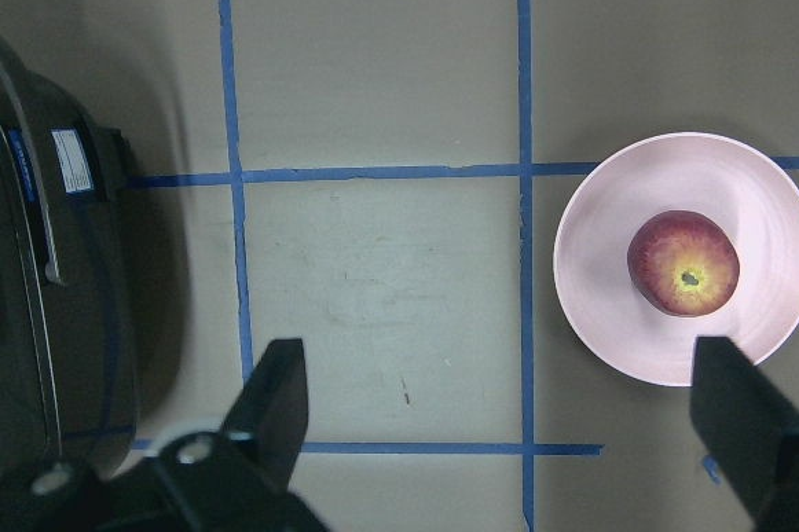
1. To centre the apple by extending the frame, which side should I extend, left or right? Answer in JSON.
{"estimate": "right"}
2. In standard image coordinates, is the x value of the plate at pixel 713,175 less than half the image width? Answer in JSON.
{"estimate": "no"}
